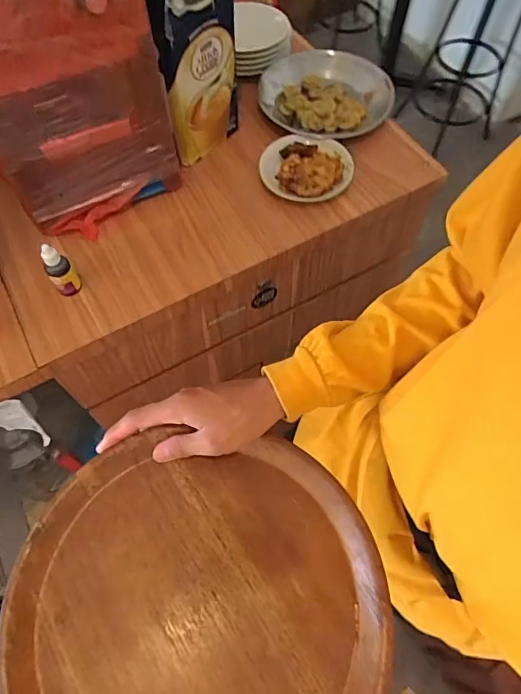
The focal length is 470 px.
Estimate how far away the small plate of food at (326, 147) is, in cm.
67.0
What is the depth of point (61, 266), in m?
0.56
